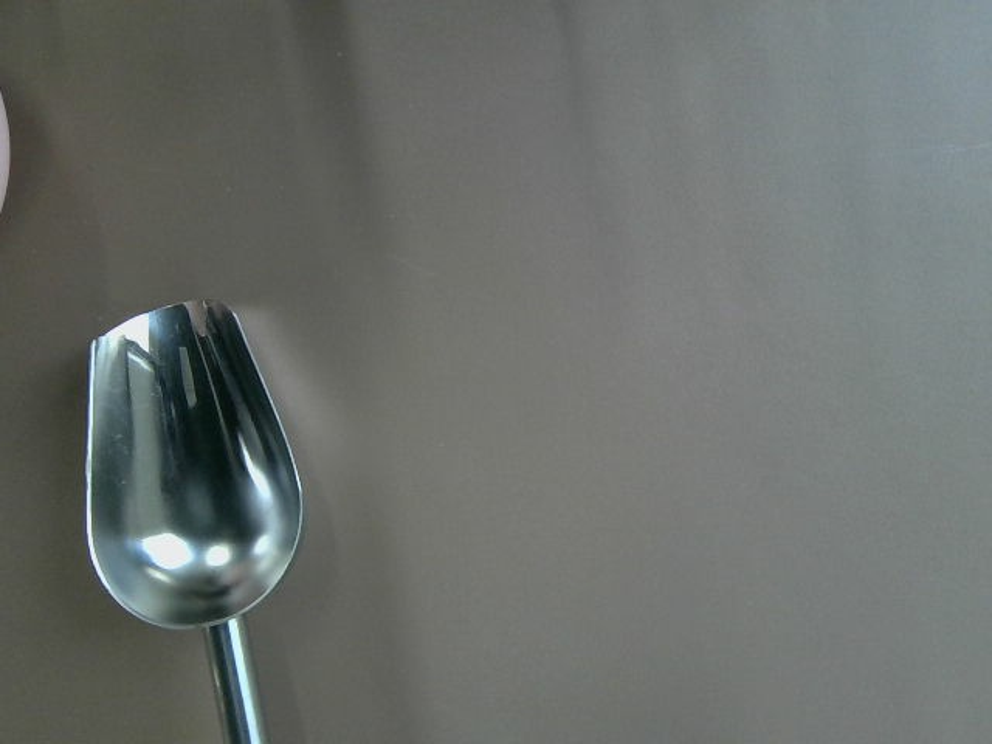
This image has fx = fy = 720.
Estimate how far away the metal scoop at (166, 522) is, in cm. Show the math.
Real span ~ 9.6 cm
Edges: (87, 522), (301, 522)
Apparent span = 301 - 87 = 214 px
Depth = focal length * real span / apparent span = 720 * 9.6 / 214 = 32.3 cm
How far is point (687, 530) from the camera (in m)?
0.357
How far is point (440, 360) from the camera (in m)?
0.351
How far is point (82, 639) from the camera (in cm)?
36.0
